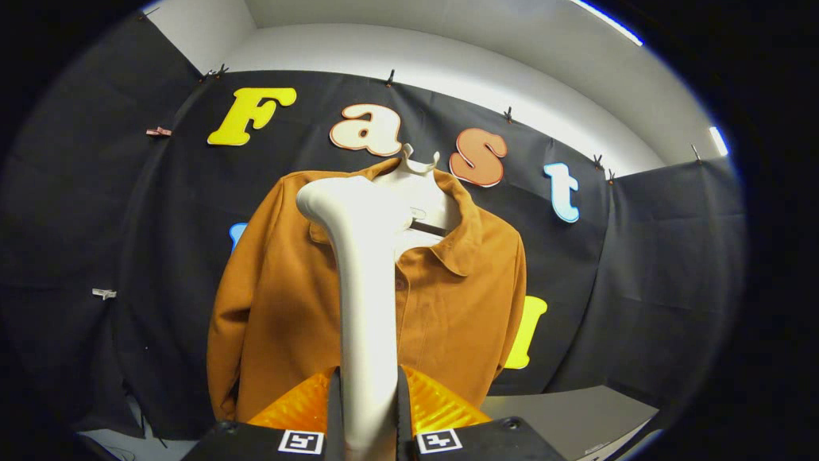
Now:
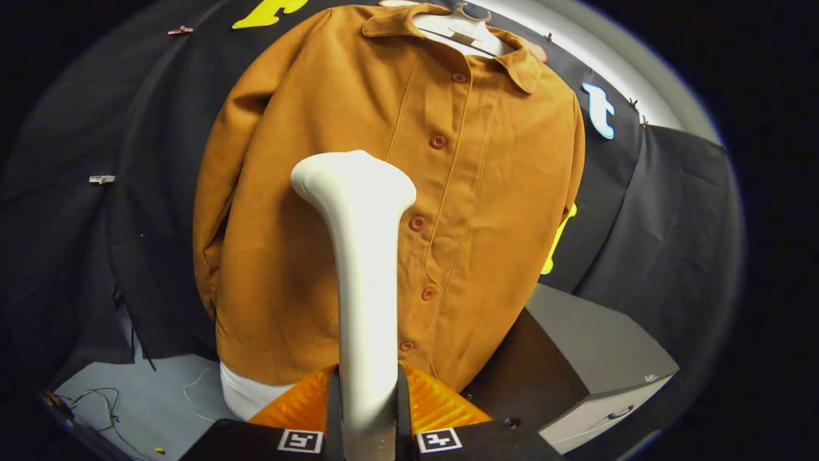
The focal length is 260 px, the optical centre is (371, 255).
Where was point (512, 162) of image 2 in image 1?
[446, 346]
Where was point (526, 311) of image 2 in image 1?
hidden
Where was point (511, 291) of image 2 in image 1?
hidden
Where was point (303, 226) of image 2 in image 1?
hidden
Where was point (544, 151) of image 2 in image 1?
[477, 326]
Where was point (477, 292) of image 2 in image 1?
hidden
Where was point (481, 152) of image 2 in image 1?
[417, 346]
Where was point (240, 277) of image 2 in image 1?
hidden
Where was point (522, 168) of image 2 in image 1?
[455, 348]
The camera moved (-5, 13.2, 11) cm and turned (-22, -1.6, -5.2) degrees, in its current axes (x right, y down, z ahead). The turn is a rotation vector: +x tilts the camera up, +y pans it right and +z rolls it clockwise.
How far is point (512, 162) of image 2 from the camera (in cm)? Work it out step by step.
Same point in image 1: (446, 346)
Lens distortion: too large to triangulate
Estimated depth ≈ 23.0 cm
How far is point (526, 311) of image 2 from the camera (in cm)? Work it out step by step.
Same point in image 1: hidden, so can't triangulate
Estimated depth ≈ 26.2 cm
